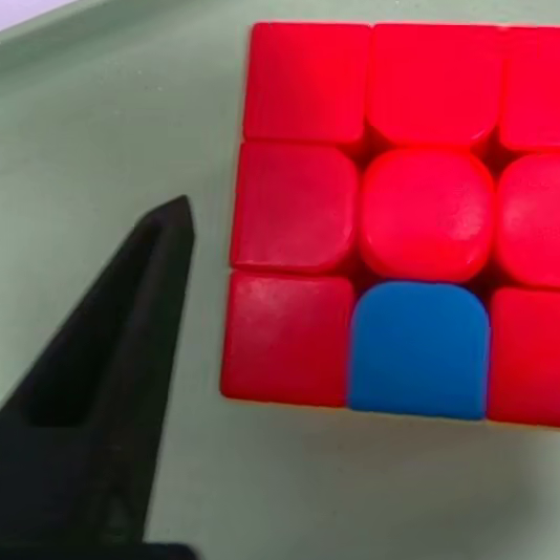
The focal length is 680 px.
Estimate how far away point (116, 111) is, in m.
0.16
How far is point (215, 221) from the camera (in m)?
0.16
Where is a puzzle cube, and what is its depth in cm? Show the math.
Location: (428, 215)
Opposite edges: (422, 414), (450, 25)
Size in the image = √((450 - 422)² + (414 - 25)²) = 390 px
Actual size ≈ 5.5 cm
Distance = focal length × actual size / size in the image = 680 × 5.5 / 390 = 9.6 cm
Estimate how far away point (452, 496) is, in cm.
14.3
